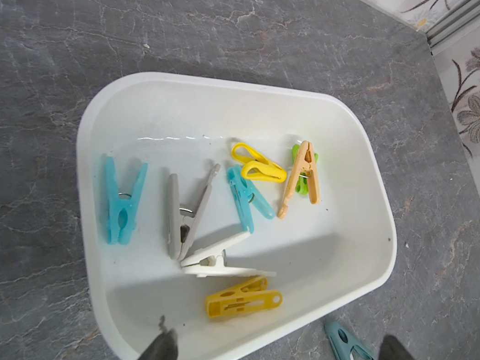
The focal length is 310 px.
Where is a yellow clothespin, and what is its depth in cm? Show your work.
Position in the image: (259, 169)
Endpoints: (231, 152), (277, 182)
Apparent size = sqrt((277 - 231)**2 + (182 - 152)**2) = 55 px
Actual size ~ 5.0 cm
Distance from the camera = focal length * actual size / apparent size = 310 * 5.0 / 55 = 28.2 cm
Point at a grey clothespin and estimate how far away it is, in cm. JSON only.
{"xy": [183, 222], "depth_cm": 22.2}
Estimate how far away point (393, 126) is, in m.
0.468
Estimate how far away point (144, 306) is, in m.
0.203
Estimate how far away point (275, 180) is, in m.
0.286
